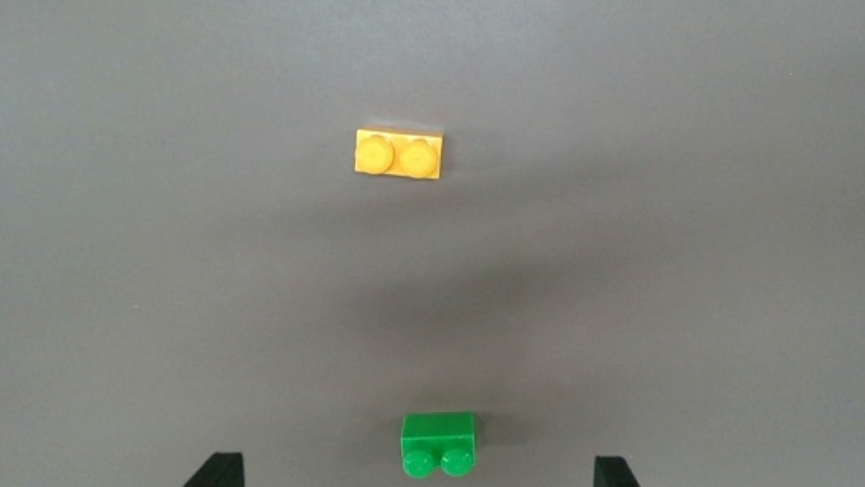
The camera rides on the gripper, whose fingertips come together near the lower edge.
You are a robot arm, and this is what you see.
Find the offset of the yellow block located at (397,153) from the fingertip point, expressed in the gripper frame. A rough figure will do. Say it as you would aloud.
Answer: Four centimetres to the left; eleven centimetres up; twenty-eight centimetres forward
